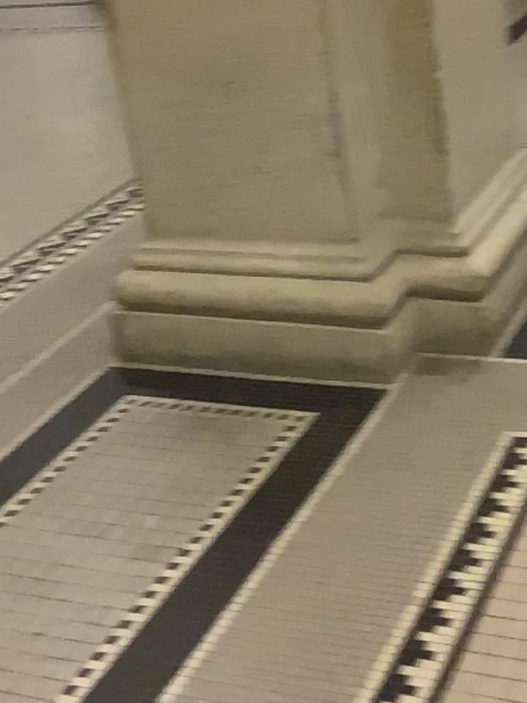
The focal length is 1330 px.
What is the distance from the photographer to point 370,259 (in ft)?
9.74

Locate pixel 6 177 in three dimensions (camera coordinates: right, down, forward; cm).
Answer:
(-90, -61, 471)

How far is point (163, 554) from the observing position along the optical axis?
8.05 feet

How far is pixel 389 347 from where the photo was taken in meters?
2.93

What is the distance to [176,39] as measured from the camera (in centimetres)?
286

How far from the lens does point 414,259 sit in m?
2.96

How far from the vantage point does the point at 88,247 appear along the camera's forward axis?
13.0 ft

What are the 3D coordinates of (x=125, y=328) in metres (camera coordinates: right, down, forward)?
(-0.32, -0.06, 3.17)

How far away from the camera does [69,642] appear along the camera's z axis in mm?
2258

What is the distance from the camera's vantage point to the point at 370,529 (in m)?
2.42

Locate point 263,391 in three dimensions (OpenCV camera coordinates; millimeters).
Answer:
(2, 86, 2964)

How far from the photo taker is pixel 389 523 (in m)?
2.43
